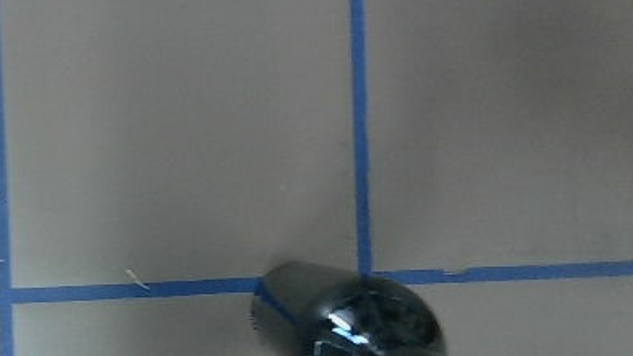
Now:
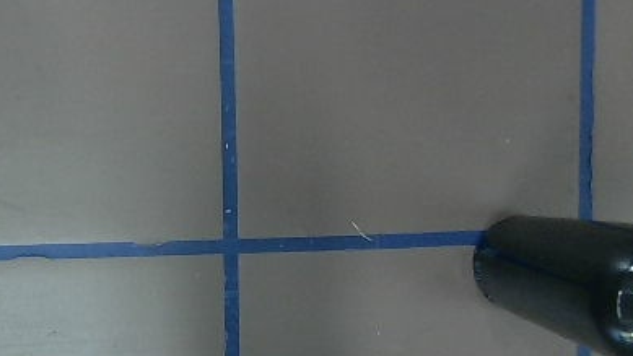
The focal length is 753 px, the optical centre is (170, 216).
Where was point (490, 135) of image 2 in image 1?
[265, 181]
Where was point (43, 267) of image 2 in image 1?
out of view
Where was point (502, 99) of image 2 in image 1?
[275, 146]
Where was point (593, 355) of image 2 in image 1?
out of view
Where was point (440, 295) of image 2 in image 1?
[219, 342]
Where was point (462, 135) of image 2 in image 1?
[237, 182]
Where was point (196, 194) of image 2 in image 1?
out of view
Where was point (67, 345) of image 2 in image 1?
out of view
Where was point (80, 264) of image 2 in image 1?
out of view
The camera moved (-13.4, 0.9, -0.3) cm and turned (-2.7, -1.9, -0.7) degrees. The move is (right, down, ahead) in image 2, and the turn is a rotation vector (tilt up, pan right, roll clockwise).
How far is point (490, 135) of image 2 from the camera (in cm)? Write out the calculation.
In image 1: (265, 181)
Lens distortion: small
With the camera's turn undone = (265, 181) rotated by (2.7, 1.9, 0.7) degrees = (291, 146)
Disparity in x = 291 - 490 = -199 px
Pixels from centre = 291 - 170 = 121 px
Depth = (focal length * move right - pixels from centre * move ahead) / disparity = (753 * (-13.4) - 121 * (-0.3)) / (-199) = (-10090.2 - (-36.3)) / (-199) = -10053.9 / (-199) = 50.5 cm
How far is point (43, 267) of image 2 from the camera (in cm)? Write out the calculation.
In image 1: out of view, so can't triangulate
Depth by eye ~ 50.1 cm
